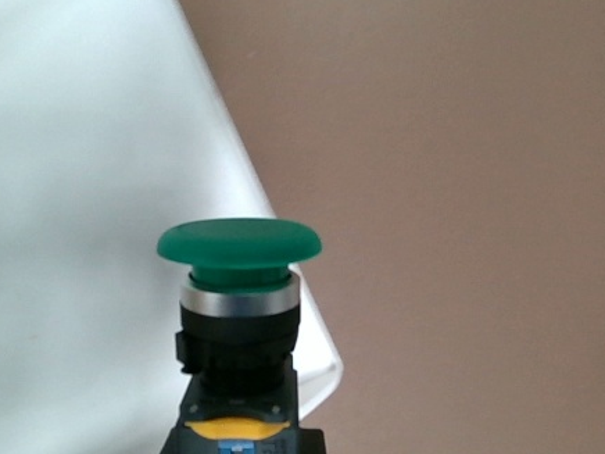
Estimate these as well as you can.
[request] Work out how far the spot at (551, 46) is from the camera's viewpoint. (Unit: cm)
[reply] about 40.1 cm
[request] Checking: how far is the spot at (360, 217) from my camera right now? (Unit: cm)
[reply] about 36.5 cm
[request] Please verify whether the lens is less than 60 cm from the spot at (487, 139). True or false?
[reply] true
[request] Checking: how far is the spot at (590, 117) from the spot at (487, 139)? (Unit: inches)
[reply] about 3.2 in
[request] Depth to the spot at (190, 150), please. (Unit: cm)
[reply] about 28.2 cm
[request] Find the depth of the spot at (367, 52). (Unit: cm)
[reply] about 37.8 cm
